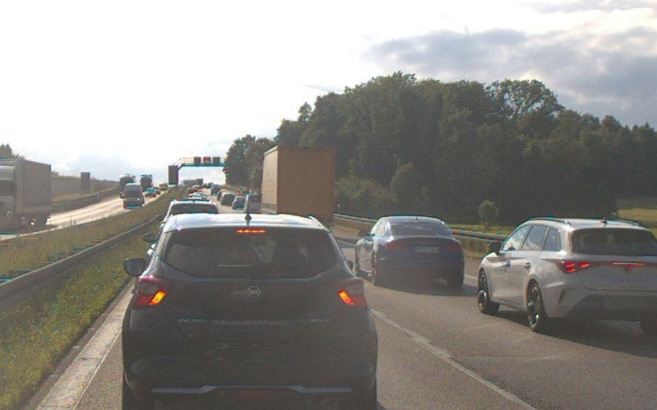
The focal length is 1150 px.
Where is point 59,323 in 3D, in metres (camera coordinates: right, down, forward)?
(-3.13, 1.32, 13.26)

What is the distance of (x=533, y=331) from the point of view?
15096 mm

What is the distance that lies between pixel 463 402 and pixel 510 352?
3.38 m

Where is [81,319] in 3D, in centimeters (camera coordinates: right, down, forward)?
(-300, 133, 1385)

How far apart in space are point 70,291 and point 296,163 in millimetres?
35956

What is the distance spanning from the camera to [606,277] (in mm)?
14283

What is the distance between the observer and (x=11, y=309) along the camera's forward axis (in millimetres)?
12155

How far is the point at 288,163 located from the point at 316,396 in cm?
4370

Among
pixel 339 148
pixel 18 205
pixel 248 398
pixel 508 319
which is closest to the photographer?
pixel 248 398

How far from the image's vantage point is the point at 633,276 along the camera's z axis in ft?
47.0

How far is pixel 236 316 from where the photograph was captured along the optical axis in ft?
24.3

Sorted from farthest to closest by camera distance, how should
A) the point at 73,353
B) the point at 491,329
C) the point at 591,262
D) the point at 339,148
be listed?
the point at 339,148 > the point at 491,329 > the point at 591,262 > the point at 73,353

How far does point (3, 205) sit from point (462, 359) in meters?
57.0

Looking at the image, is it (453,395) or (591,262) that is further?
(591,262)

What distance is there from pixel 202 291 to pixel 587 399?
3715 mm

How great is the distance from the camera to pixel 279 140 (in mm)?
50785

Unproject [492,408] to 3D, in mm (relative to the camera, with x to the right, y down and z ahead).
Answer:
(1275, 1513, 9083)

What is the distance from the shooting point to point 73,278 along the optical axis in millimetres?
17893

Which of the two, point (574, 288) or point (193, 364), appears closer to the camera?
point (193, 364)

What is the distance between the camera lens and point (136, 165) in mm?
7517

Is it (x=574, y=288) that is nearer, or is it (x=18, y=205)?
(x=574, y=288)

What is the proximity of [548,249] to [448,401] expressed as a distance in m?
6.20

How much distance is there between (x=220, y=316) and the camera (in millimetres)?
7390
